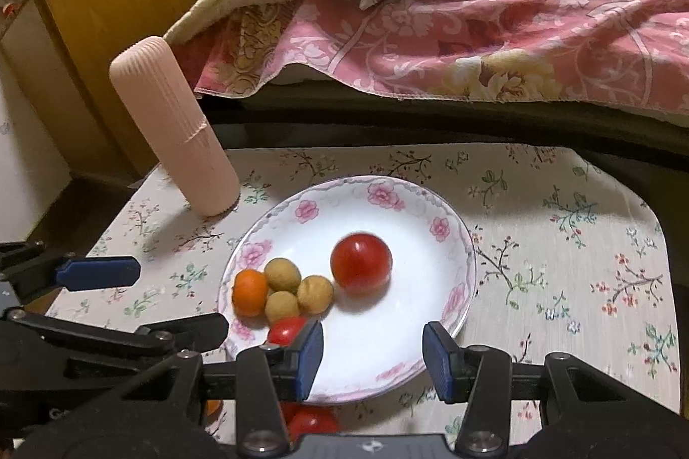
> In image coordinates where x increases rightward, what sign, negative or positive, does the horizontal displacement from the tall ribbed pink cylinder located at (148, 81) to the large red tomato located at (361, 262) have?
a. positive b. negative
a. positive
> If this photo were rotated 90 degrees clockwise, would the tall ribbed pink cylinder located at (148, 81) be above or below the large red tomato located at (361, 262)?
a. below b. above
b. above
> If a printer prints this photo starting from its bottom edge, which of the tall ribbed pink cylinder located at (148, 81) or the large red tomato located at (361, 262) gets printed first?
a. the tall ribbed pink cylinder b. the large red tomato
b. the large red tomato
